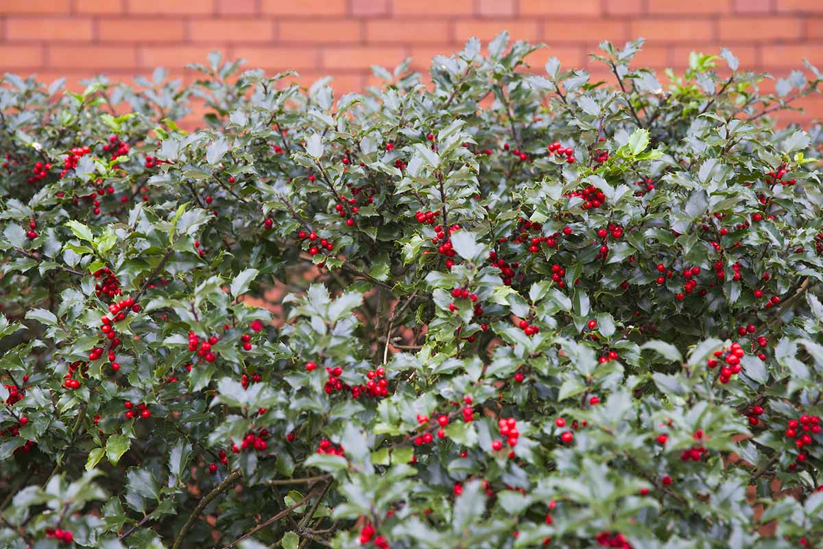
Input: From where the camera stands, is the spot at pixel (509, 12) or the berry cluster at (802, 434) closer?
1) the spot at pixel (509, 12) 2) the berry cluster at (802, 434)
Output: 2)
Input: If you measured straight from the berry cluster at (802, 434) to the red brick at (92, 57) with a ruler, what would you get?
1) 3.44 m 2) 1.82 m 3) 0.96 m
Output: 2)
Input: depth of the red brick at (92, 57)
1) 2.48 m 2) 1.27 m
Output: 1)
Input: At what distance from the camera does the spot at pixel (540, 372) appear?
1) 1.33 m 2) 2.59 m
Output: 1)
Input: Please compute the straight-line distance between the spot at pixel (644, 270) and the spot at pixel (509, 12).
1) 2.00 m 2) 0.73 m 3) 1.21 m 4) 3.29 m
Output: 3)
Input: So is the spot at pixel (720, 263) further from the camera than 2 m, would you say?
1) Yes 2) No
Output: 2)
